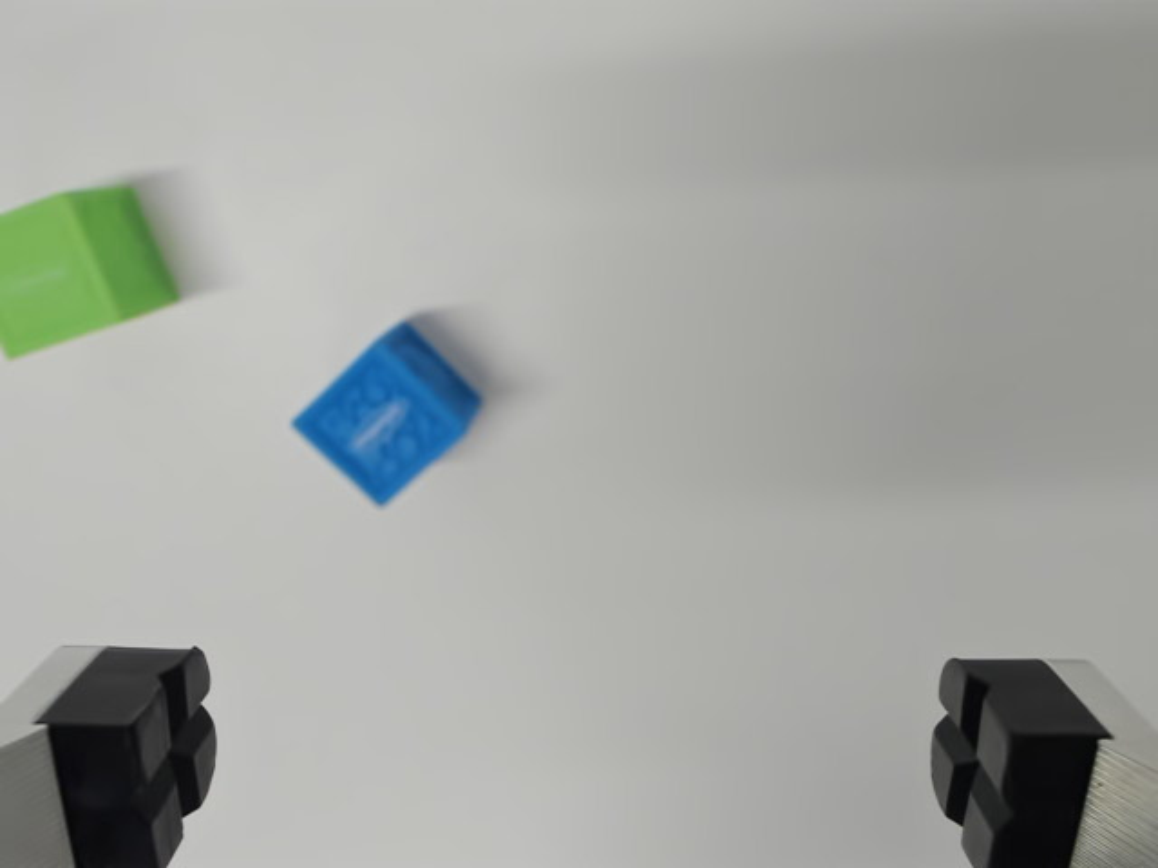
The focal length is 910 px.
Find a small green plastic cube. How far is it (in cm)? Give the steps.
Pixel: (78, 268)
Opposite edges: (47, 197), (93, 330)
Span in pixels = sqrt((93 - 47)^2 + (330 - 197)^2) = 141 px
Actual span ≈ 5.4 cm
Depth = focal length * actual span / span in pixels = 910 * 5.4 / 141 = 34.9 cm
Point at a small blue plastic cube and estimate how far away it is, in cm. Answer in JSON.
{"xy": [388, 413], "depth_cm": 38.6}
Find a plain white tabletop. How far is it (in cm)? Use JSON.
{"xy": [778, 362], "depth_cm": 42.3}
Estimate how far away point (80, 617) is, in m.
0.472
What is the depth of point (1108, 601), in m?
0.454
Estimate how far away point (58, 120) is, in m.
0.401
